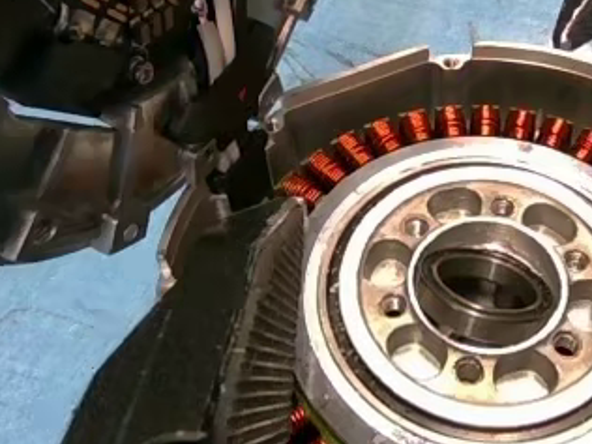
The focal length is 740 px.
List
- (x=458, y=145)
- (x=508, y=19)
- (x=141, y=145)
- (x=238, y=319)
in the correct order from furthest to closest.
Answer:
(x=508, y=19) → (x=458, y=145) → (x=141, y=145) → (x=238, y=319)

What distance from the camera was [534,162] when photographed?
11.3 cm

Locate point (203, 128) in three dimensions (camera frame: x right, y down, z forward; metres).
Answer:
(-0.013, -0.013, 0.106)

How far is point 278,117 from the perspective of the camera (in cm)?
12.2

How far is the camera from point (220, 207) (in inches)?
4.58

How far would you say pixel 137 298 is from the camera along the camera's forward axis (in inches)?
5.61

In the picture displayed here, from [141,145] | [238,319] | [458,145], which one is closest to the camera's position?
[238,319]

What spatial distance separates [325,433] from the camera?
93 millimetres

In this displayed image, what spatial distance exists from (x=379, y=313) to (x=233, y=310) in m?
0.028

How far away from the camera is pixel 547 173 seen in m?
0.111

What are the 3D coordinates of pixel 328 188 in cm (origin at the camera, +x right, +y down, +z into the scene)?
(0.5, -0.5, 11.9)

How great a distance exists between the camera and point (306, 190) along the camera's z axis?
11.9 centimetres

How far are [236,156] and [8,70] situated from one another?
4.5 cm

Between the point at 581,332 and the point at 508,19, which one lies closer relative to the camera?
the point at 581,332

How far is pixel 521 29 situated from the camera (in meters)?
0.179

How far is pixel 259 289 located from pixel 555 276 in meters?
0.042

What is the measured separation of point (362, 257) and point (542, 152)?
1.39 inches

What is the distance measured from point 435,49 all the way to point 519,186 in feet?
0.253

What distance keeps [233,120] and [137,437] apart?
59mm

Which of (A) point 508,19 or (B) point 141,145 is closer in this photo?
(B) point 141,145

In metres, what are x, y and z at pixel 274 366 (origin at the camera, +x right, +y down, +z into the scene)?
(-0.002, 0.016, 0.087)

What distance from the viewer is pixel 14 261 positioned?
0.269ft
